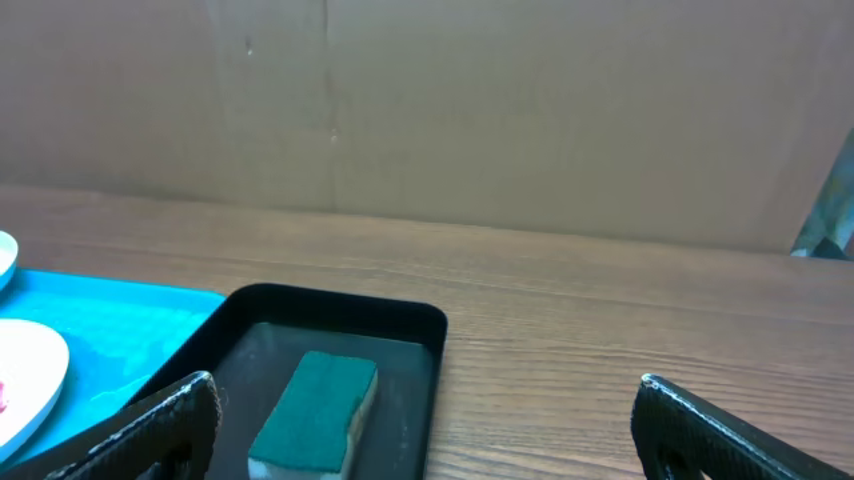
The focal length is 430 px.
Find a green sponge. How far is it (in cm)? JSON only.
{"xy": [303, 446], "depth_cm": 25.2}
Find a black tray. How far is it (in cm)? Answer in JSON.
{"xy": [274, 322], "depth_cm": 39.4}
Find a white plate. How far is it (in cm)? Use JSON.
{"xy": [34, 348], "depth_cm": 33.9}
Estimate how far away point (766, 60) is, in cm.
47.6
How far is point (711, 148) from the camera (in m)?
0.527
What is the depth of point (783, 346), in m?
0.413
